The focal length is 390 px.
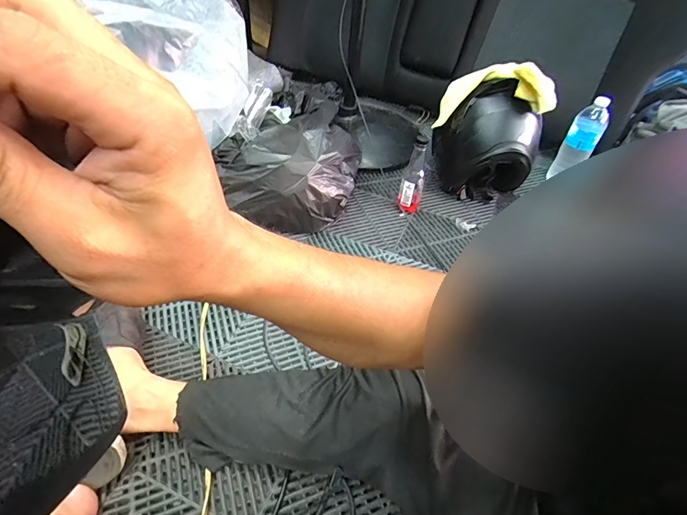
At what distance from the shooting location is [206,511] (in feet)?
1.719

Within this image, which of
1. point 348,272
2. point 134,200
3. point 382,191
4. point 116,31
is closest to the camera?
point 134,200

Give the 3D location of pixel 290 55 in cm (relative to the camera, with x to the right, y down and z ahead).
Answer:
(-19.5, -74.7, 143.6)

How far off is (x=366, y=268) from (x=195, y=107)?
2.197ft

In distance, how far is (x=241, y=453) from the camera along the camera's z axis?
0.544m

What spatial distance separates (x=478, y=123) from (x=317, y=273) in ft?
2.683

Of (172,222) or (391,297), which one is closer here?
(172,222)

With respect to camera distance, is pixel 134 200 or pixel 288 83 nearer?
pixel 134 200

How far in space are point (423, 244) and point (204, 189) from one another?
31.86 inches

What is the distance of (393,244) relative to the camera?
91.3 cm

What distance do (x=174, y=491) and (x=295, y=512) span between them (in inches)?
6.75

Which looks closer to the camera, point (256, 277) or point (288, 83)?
point (256, 277)

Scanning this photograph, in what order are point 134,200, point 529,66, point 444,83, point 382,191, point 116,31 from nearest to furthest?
1. point 134,200
2. point 116,31
3. point 529,66
4. point 382,191
5. point 444,83

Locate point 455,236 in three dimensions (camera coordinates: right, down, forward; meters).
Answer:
(0.273, -0.050, 0.946)

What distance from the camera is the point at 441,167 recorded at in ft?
3.495

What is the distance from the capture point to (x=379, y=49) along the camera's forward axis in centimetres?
124.6

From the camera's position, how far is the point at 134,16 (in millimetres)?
715

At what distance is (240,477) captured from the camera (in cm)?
56.2

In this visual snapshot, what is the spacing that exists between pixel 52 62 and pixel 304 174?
70.4 centimetres

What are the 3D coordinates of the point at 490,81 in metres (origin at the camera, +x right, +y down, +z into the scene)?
(0.334, -0.402, 0.886)

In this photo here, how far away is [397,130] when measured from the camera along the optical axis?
3.788ft

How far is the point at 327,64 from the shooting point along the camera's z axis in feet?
4.337
